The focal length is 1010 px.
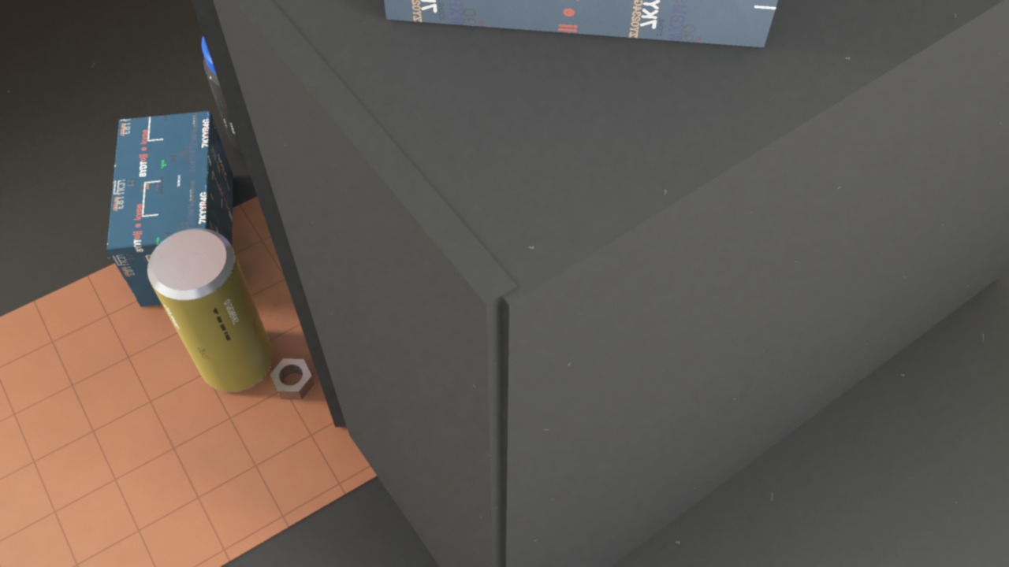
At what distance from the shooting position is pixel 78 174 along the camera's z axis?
2.708 feet

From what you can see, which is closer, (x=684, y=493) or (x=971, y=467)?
(x=684, y=493)

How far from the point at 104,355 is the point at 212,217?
130mm

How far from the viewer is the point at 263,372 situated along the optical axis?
0.72 metres

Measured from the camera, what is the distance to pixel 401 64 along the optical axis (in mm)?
328

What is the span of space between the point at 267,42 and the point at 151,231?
402 mm

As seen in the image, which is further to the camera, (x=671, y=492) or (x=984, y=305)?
(x=984, y=305)

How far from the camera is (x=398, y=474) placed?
0.59 meters

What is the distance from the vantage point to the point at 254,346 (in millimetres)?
686

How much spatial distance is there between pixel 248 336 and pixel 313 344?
9.2 centimetres

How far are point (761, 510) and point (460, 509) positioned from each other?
0.28m

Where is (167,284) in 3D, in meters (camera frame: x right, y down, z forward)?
(-0.204, 0.001, 0.609)

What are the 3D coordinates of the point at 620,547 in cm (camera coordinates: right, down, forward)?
(7.2, 16.5, 62.6)

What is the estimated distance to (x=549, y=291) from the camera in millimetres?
289

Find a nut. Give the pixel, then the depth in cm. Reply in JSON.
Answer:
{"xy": [287, 370], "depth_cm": 72.0}

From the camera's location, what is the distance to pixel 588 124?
0.32m

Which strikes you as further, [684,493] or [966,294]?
[966,294]

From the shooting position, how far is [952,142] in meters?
0.43
